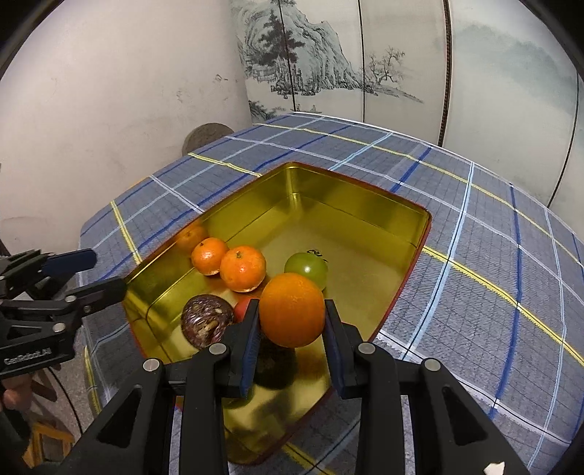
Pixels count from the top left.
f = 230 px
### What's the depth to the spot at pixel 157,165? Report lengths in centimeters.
In camera coordinates, the spot at pixel 157,165 has a depth of 132 cm.

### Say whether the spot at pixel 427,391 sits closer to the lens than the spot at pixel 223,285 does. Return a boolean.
true

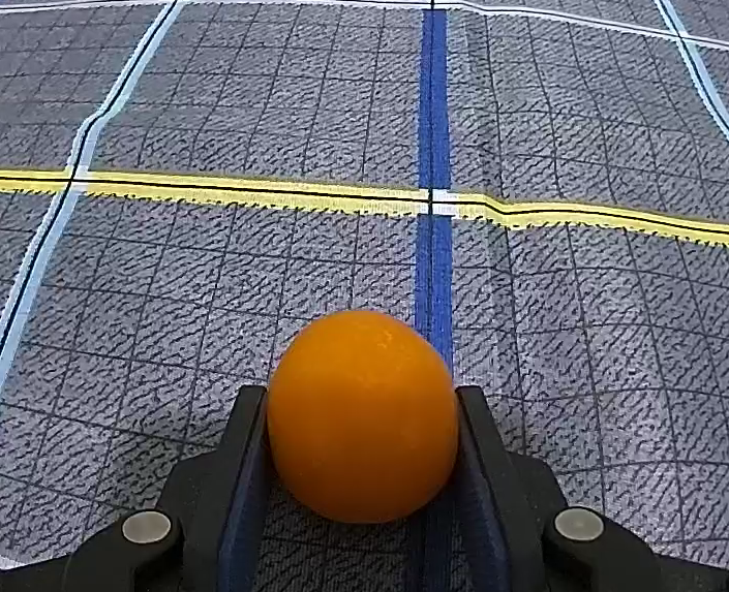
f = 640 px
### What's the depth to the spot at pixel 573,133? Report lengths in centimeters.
In camera coordinates, the spot at pixel 573,133 has a depth of 18 cm.

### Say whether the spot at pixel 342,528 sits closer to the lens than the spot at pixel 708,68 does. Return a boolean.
true

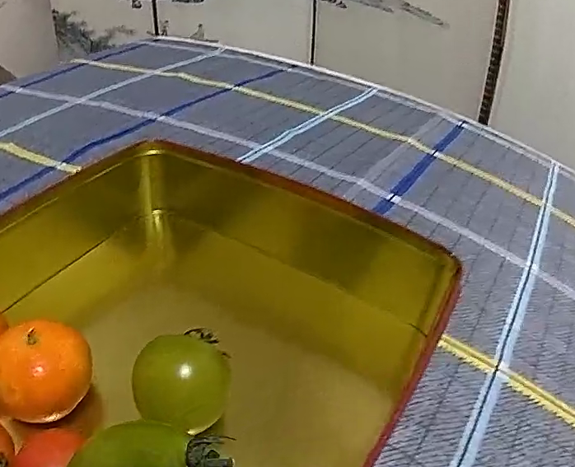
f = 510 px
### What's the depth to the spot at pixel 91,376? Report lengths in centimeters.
In camera coordinates, the spot at pixel 91,376 has a depth of 17 cm.

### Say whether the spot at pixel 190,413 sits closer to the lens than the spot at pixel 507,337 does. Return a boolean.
true

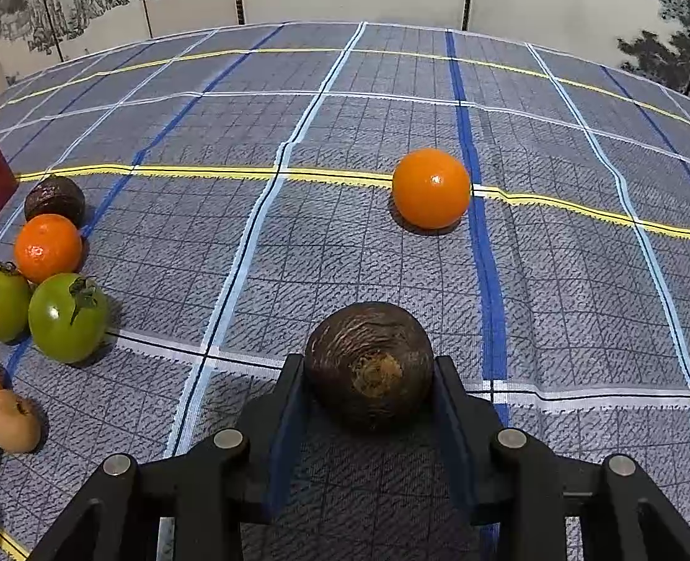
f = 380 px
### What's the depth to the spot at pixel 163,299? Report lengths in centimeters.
In camera coordinates, the spot at pixel 163,299 has a depth of 15 cm.

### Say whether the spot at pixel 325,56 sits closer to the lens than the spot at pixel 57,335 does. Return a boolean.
false

